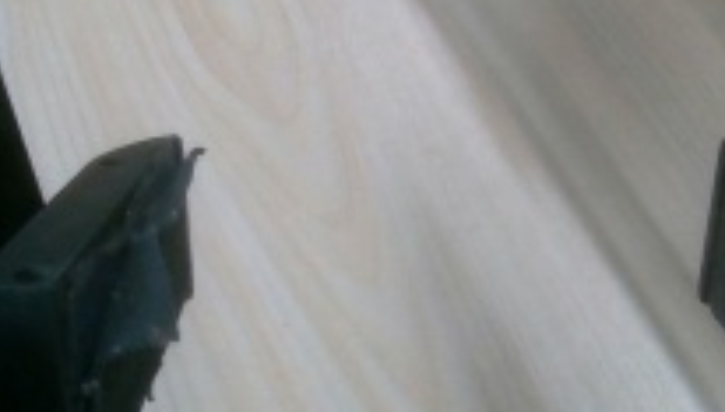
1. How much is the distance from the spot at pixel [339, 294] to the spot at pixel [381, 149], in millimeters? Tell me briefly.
Just about 36 mm.
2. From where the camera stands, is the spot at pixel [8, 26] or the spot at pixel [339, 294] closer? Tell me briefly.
The spot at pixel [339, 294], by the look of it.
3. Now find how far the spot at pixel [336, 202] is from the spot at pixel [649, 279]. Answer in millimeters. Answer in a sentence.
My estimate is 73 mm.
